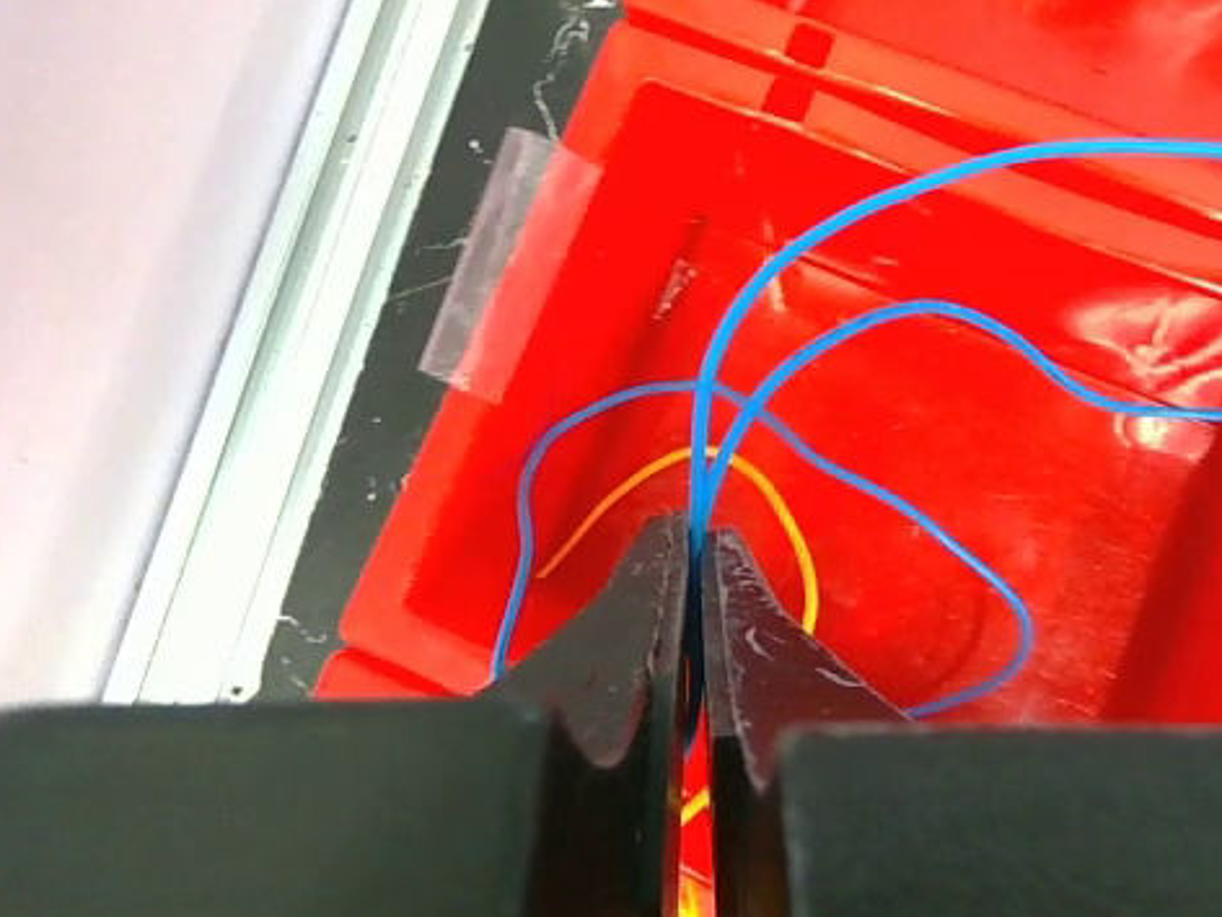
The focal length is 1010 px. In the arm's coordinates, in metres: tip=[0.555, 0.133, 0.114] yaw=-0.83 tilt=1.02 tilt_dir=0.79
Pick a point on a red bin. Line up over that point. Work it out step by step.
Red bin: pixel (1179, 555)
Where the gripper would land: (702, 552)
Gap right in the picture ≈ 0.100 m
Gap up in the picture ≈ 0.002 m
Picture right, in the arm's axes = (cos(yaw), sin(yaw)) = (cos(-0.83), sin(-0.83)) = (0.675, -0.738)
Picture up, in the arm's axes = (-sin(yaw), cos(yaw)) = (0.738, 0.675)
Move = gap right × picture right + gap up × picture up = 0.100 × (0.675, -0.738) + 0.002 × (0.738, 0.675) = (0.069, -0.072) m
New position = tip + move = (0.555, 0.133) + (0.069, -0.072) = (0.624, 0.061) m
Length of the move = √(0.069² + (-0.072)²) = 0.100 m
Lined up before moving (within 0.02 m)? 0.100 ≥ 0.02, so no
